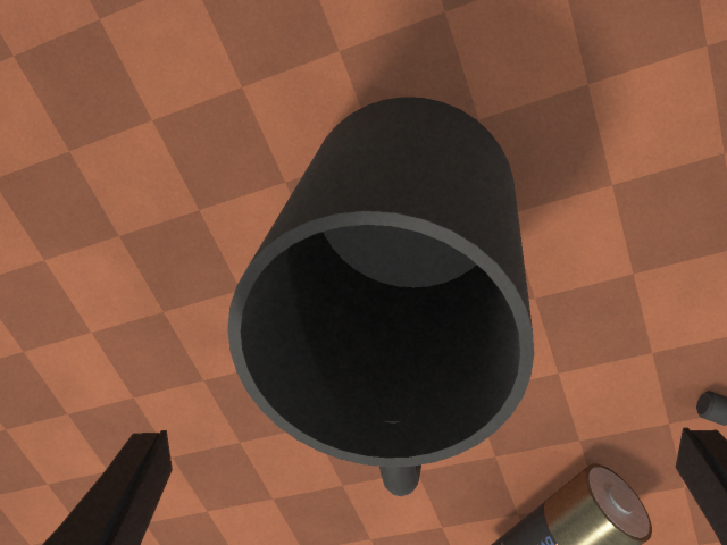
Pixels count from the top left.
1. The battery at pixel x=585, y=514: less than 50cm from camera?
yes
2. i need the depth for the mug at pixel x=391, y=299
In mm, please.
Its depth is about 239mm.
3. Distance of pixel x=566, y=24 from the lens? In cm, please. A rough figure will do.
20cm from the camera.
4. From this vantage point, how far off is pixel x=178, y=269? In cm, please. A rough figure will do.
It's about 26cm away.
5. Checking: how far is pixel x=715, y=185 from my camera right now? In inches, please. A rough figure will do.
Maybe 9in.
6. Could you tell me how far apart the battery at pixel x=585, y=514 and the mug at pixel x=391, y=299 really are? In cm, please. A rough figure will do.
My estimate is 11cm.
